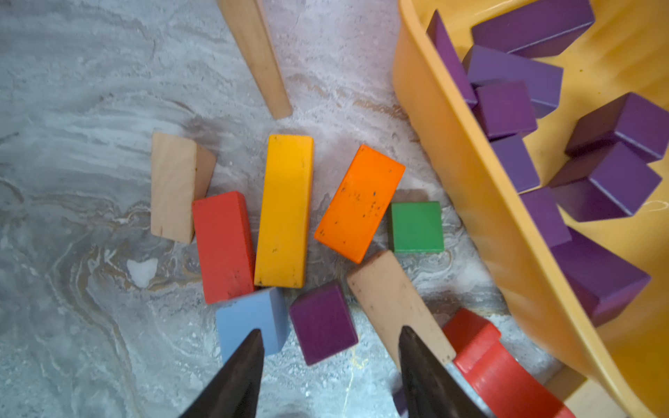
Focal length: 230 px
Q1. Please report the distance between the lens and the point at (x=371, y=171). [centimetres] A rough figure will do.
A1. The depth is 13 cm.

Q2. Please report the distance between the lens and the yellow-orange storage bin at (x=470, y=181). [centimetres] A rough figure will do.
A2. The depth is 12 cm.

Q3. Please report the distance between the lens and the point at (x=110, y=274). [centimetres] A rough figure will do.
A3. The depth is 16 cm.

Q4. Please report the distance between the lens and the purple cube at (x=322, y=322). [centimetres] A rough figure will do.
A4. The depth is 12 cm.

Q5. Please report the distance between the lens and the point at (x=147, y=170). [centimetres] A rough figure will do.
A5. The depth is 17 cm.

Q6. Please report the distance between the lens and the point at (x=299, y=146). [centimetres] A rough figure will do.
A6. The depth is 15 cm.

